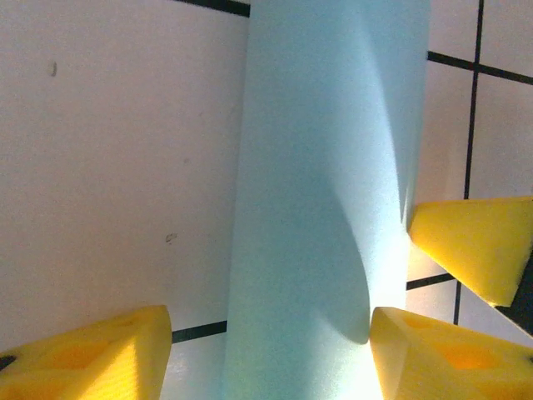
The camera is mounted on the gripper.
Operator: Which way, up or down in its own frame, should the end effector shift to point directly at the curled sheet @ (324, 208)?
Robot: In the gripper's frame, pointing straight at the curled sheet @ (324, 208) requires the gripper to move up.
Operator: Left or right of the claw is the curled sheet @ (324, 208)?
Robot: Horizontally, the curled sheet @ (324, 208) is offset from the gripper to the right.
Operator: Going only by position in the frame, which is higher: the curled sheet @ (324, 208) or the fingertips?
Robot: In the frame, the curled sheet @ (324, 208) appears higher than the fingertips.
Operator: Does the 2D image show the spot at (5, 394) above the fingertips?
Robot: No.
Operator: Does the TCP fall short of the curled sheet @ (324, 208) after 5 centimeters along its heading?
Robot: no
